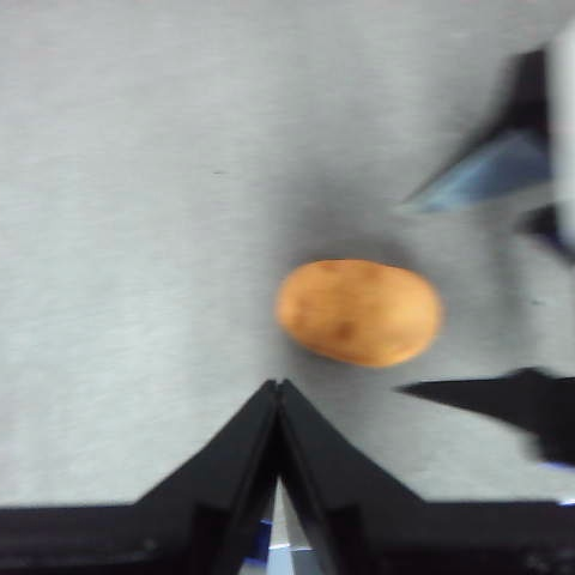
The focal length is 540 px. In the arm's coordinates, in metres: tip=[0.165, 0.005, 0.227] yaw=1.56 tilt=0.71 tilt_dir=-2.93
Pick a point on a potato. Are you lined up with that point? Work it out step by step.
Potato: pixel (359, 312)
Spot straight below the gripper: (349, 453)
Gap right in the image: about 0.013 m
Gap up in the image: about 0.072 m
Image right, in the arm's axes = (cos(yaw), sin(yaw)) = (cos(1.56), sin(1.56)) = (0.011, 1.000)
Image up, in the arm's axes = (-sin(yaw), cos(yaw)) = (-1.000, 0.011)
Move = gap right * image right + gap up * image up = 0.013 * (0.011, 1.000) + 0.072 * (-1.000, 0.011) = (-0.072, 0.014) m
New position = tip + move = (0.165, 0.005) + (-0.072, 0.014) = (0.093, 0.019) m
Length of the move = sqrt((-0.072)^2 + 0.014^2) = 0.073 m
Lined up (within 0.02 m)? 0.073 >= 0.02, so no
